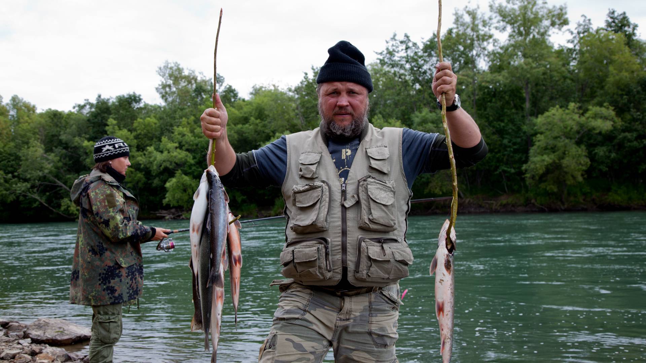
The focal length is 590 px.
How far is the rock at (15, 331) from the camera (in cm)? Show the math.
Opposite edges: (4, 329), (26, 329)
Physical size ≈ 29.5 cm
Size in the image = 26 - 4 = 22 px
Depth = focal length * physical size / size in the image = 590 * 29.5 / 22 = 791.1 cm
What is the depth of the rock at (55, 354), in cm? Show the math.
Opposite edges: (42, 351), (64, 355)
Physical size ≈ 25.6 cm
Size in the image = sqrt((64 - 42)^2 + (355 - 351)^2) = 22 px
Depth = focal length * physical size / size in the image = 590 * 25.6 / 22 = 686.5 cm
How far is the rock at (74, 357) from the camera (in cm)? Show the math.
Opposite edges: (63, 356), (85, 356)
Physical size ≈ 23.7 cm
Size in the image = 85 - 63 = 22 px
Depth = focal length * physical size / size in the image = 590 * 23.7 / 22 = 635.6 cm
